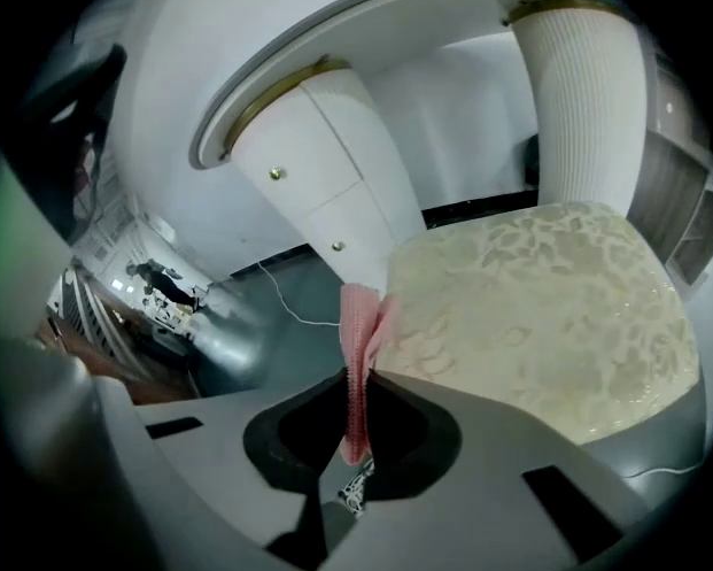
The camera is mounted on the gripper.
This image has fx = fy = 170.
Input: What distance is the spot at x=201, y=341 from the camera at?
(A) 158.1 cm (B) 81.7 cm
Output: (A)
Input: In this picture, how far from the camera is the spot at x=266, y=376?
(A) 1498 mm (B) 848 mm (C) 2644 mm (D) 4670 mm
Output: (B)
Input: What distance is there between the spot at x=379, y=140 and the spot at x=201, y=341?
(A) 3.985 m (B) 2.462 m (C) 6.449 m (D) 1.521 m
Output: (B)
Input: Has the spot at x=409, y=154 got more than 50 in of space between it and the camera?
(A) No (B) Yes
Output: (A)
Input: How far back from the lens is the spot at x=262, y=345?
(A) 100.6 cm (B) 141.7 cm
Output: (A)
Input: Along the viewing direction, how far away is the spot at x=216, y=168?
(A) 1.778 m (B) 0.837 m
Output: (B)
